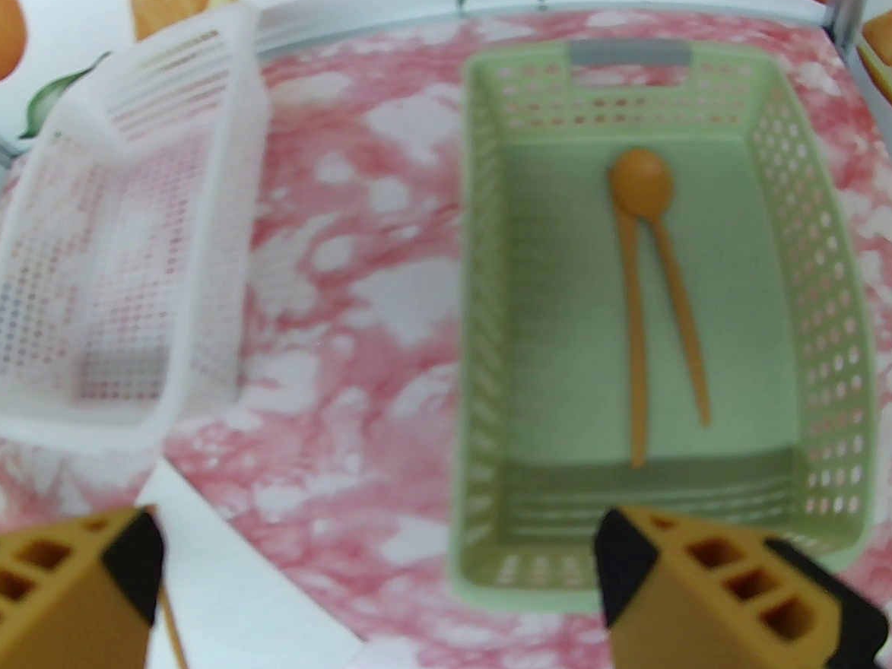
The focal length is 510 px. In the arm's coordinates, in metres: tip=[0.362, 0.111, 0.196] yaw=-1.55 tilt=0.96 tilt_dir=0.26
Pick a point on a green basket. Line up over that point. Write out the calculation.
Green basket: at (782, 459)
Where the gripper would land: (480, 533)
Offset right in the picture: about 0.180 m
Offset up in the picture: about 0.010 m
Picture right, in the arm's axes = (cos(yaw), sin(yaw)) = (cos(-1.55), sin(-1.55)) = (0.021, -1.000)
Picture up, in the arm's axes = (-sin(yaw), cos(yaw)) = (1.000, 0.021)
Move = offset right * picture right + offset up * picture up = 0.180 * (0.021, -1.000) + 0.010 * (1.000, 0.021) = (0.014, -0.180) m
Goal = tip + move = (0.362, 0.111) + (0.014, -0.180) = (0.376, -0.069) m
Length of the move = sqrt(0.014^2 + (-0.180)^2) = 0.181 m
Lined up to begin with (within 0.02 m)? 0.181 >= 0.02, so no
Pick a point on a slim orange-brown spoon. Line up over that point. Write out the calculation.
Slim orange-brown spoon: at (640, 181)
Where the gripper would land: (480, 533)
Offset right in the picture: about 0.115 m
Offset up in the picture: about 0.192 m
Picture right, in the arm's axes = (cos(yaw), sin(yaw)) = (cos(-1.55), sin(-1.55)) = (0.021, -1.000)
Picture up, in the arm's axes = (-sin(yaw), cos(yaw)) = (1.000, 0.021)
Move = offset right * picture right + offset up * picture up = 0.115 * (0.021, -1.000) + 0.192 * (1.000, 0.021) = (0.194, -0.111) m
Goal = tip + move = (0.362, 0.111) + (0.194, -0.111) = (0.556, 0.000) m
Length of the move = sqrt(0.194^2 + (-0.111)^2) = 0.224 m
Lined up to begin with (within 0.02 m)? 0.224 >= 0.02, so no
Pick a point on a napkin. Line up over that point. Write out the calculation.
Napkin: at (258, 645)
Where the gripper would land: (480, 533)
Offset right in the picture: about -0.155 m
Offset up in the picture: about -0.087 m
Picture right, in the arm's axes = (cos(yaw), sin(yaw)) = (cos(-1.55), sin(-1.55)) = (0.021, -1.000)
Picture up, in the arm's axes = (-sin(yaw), cos(yaw)) = (1.000, 0.021)
Move = offset right * picture right + offset up * picture up = -0.155 * (0.021, -1.000) + (-0.087) * (1.000, 0.021) = (-0.090, 0.153) m
Goal = tip + move = (0.362, 0.111) + (-0.090, 0.153) = (0.272, 0.264) m
Length of the move = sqrt((-0.090)^2 + 0.153^2) = 0.178 m
Lined up to begin with (within 0.02 m)? 0.178 >= 0.02, so no
